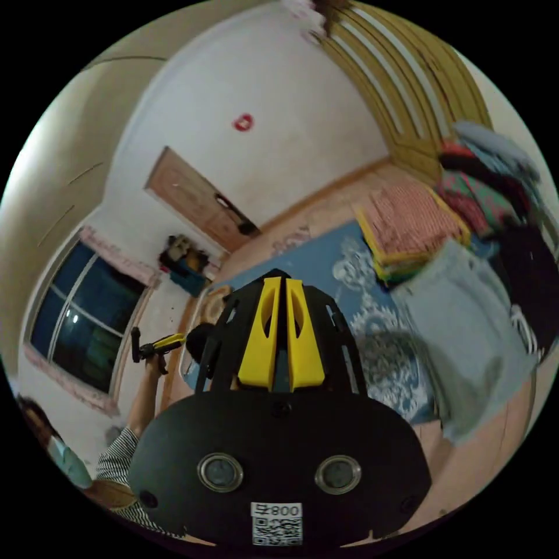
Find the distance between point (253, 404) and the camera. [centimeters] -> 5 cm
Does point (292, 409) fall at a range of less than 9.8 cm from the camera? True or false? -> True
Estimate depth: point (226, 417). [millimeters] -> 42 mm
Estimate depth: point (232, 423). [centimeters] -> 4 cm
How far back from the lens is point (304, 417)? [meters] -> 0.04 m
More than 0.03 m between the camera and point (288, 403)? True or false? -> True
